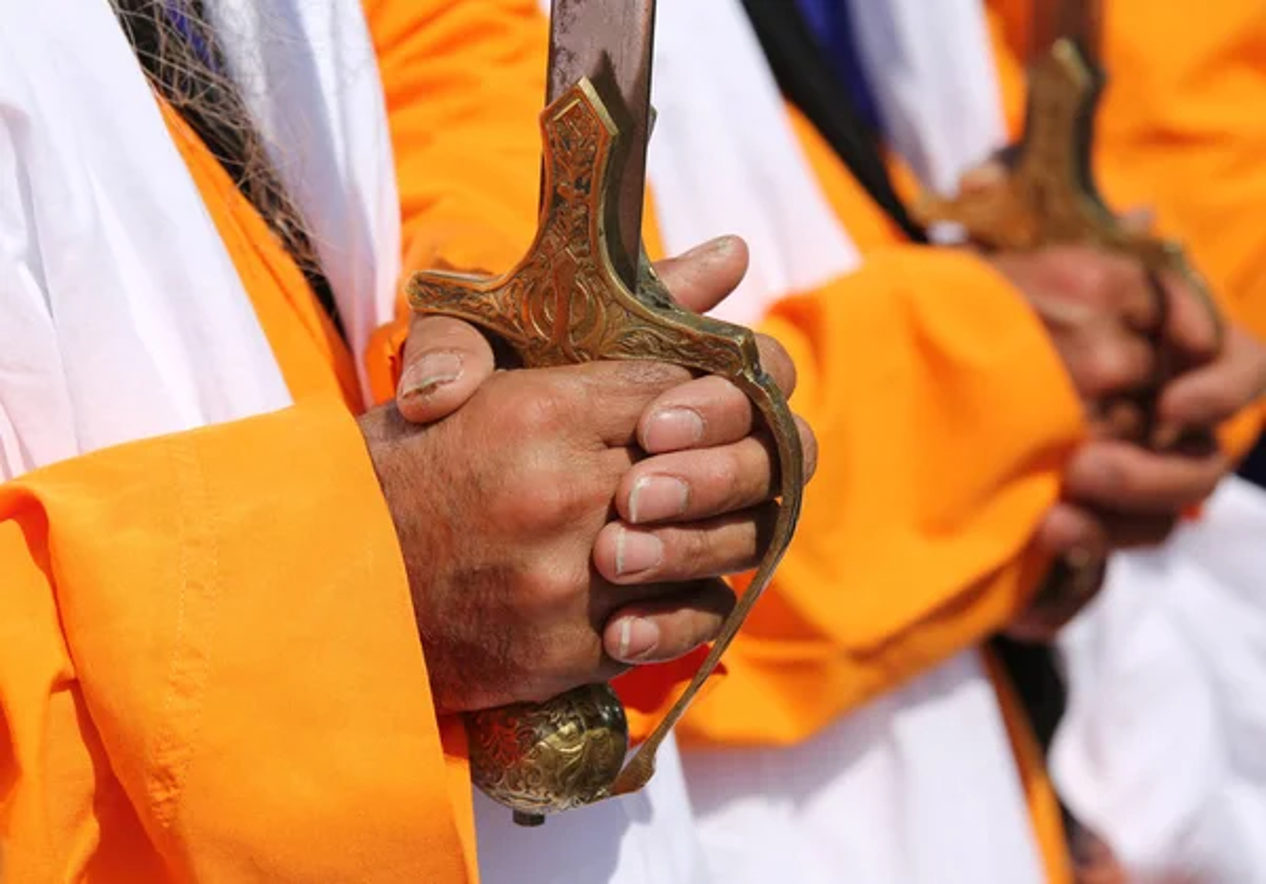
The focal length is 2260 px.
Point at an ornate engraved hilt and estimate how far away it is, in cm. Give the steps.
Location: (568, 334)
Endpoints: (587, 81), (587, 802)
Apparent span = 802 - 81 = 721 px
Physical span: about 18.0 cm
Depth = focal length * physical span / apparent span = 2260 * 18.0 / 721 = 56.4 cm
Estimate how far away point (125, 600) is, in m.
0.533
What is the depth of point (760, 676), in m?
0.745
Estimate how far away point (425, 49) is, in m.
0.701
